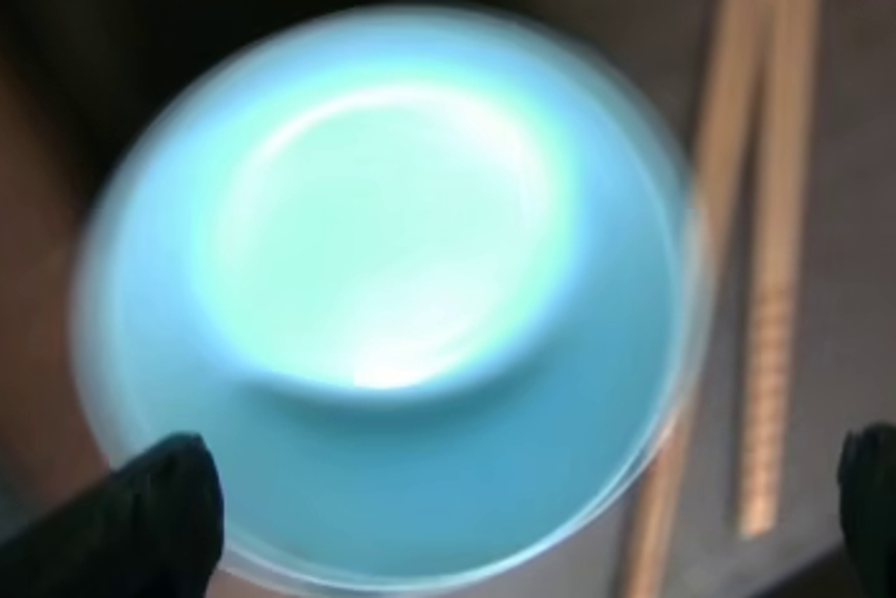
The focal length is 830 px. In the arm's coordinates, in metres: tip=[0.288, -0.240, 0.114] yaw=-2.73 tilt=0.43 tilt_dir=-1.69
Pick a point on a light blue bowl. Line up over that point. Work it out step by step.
Light blue bowl: at (390, 296)
Where the gripper would land: (412, 271)
Offset right in the picture ≈ -0.005 m
Offset up in the picture ≈ -0.007 m
Picture right, in the arm's axes = (cos(yaw), sin(yaw)) = (cos(-2.73), sin(-2.73)) = (-0.916, -0.400)
Picture up, in the arm's axes = (-sin(yaw), cos(yaw)) = (0.400, -0.916)
Move = offset right × picture right + offset up × picture up = -0.005 × (-0.916, -0.400) + (-0.007) × (0.400, -0.916) = (0.002, 0.008) m
Target = tip + move = (0.288, -0.240) + (0.002, 0.008) = (0.290, -0.232) m
Distance to move = √(0.002² + 0.008²) = 0.008 m
Lined up to begin with (within 0.02 m)? 0.008 < 0.02, so yes
